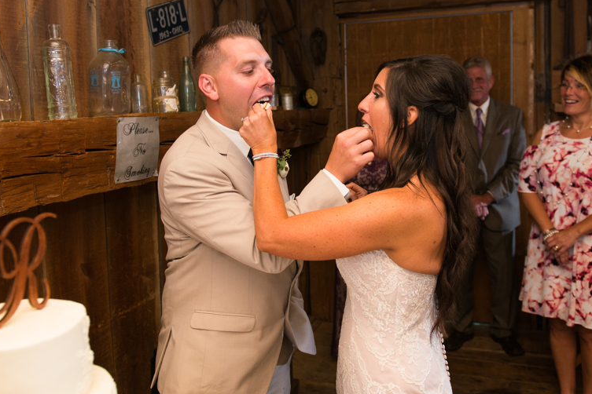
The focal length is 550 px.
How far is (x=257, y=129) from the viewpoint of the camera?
1369 mm

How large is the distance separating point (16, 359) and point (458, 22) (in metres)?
3.69

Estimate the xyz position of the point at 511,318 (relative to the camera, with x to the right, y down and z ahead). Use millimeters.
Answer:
(1420, 799, 3661)

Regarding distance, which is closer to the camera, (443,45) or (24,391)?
(24,391)

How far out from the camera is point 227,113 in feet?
5.29

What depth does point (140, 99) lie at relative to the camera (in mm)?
2043

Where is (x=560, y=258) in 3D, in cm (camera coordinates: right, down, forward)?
(124, 29, 259)

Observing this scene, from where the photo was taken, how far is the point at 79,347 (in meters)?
0.78

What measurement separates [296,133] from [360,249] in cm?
194

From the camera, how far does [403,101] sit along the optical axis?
4.77 ft

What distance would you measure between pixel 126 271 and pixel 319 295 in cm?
229

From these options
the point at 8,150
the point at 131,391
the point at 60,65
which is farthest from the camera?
the point at 131,391

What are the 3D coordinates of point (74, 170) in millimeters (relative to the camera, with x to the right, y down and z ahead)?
(-593, -71, 1495)

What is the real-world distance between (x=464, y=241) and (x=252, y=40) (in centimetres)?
85

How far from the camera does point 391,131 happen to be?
4.88ft

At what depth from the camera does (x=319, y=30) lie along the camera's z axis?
3.95 metres

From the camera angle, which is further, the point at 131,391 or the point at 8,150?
the point at 131,391

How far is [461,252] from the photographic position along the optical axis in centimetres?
148

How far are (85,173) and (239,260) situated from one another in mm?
516

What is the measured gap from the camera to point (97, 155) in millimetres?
1593

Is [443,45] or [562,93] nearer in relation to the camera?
[562,93]

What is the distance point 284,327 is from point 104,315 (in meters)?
0.70

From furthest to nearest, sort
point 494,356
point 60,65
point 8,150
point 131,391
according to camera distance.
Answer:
1. point 494,356
2. point 131,391
3. point 60,65
4. point 8,150
